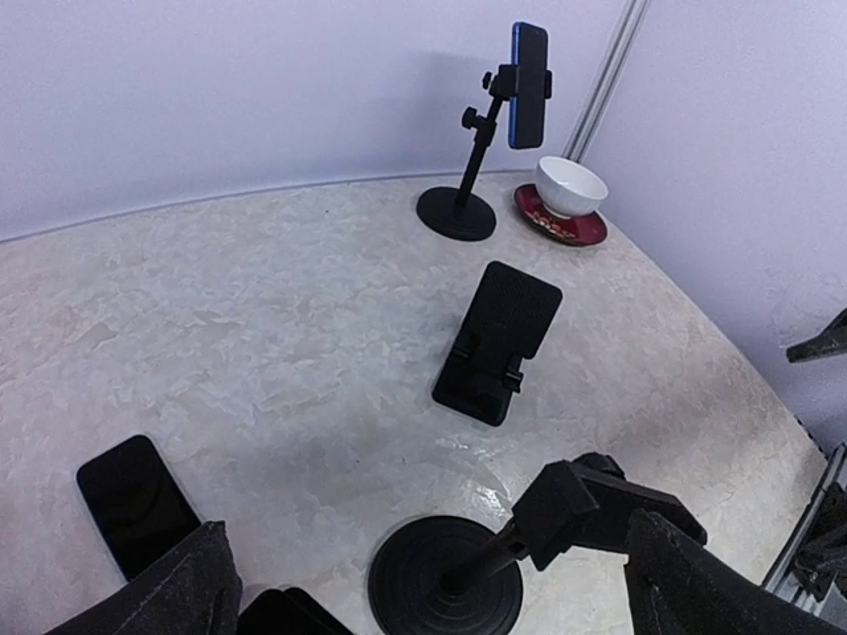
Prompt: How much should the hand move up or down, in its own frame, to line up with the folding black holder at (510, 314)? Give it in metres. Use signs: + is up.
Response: -0.081

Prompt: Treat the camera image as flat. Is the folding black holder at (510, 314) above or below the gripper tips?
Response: above

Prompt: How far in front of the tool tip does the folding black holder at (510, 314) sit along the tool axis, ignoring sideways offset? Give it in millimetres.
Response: 288

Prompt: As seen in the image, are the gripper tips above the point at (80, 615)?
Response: yes

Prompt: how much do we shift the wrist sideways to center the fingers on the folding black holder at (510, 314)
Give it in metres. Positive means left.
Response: -0.072

